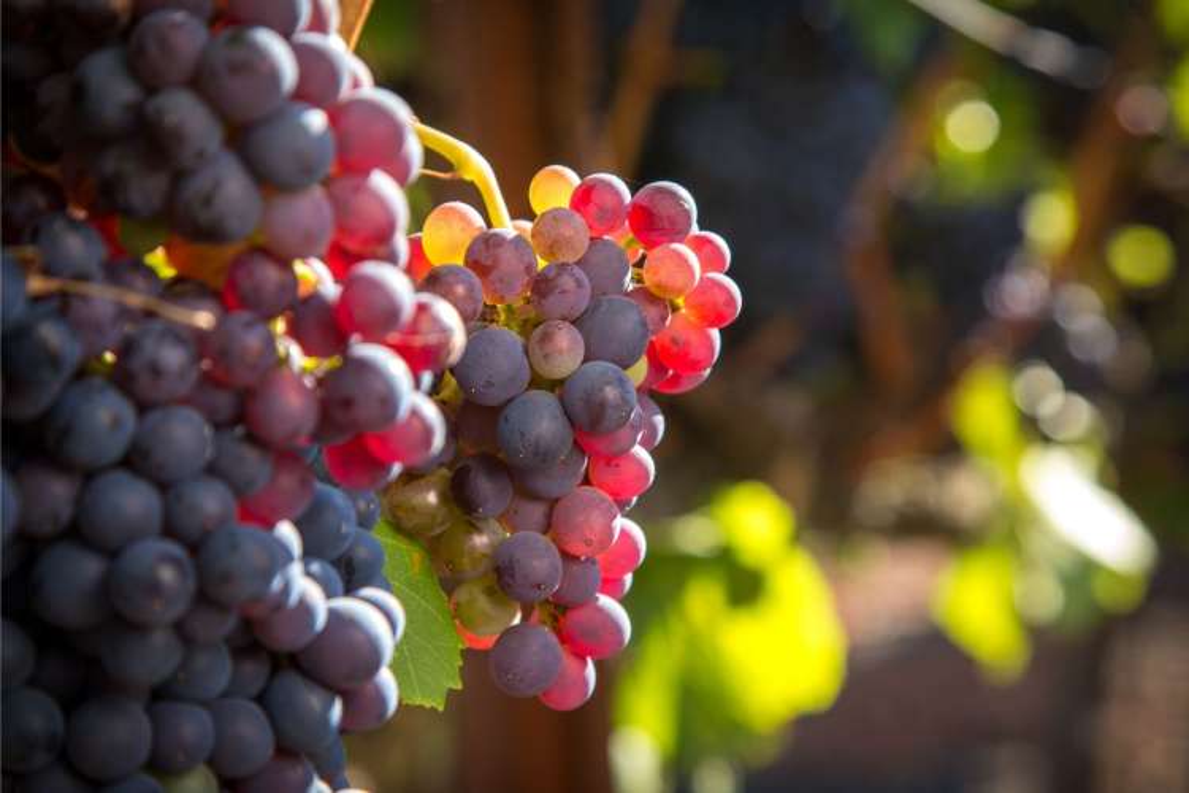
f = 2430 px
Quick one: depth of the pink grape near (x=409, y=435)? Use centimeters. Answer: Around 43.3 cm
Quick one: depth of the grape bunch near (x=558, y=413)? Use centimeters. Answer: Around 49.4 cm
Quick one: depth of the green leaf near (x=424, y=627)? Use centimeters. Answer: Around 52.7 cm
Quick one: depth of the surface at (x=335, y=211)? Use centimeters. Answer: Around 42.5 cm
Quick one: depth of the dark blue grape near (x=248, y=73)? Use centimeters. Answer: Around 40.7 cm
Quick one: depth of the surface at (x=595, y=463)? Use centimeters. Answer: Around 51.3 cm
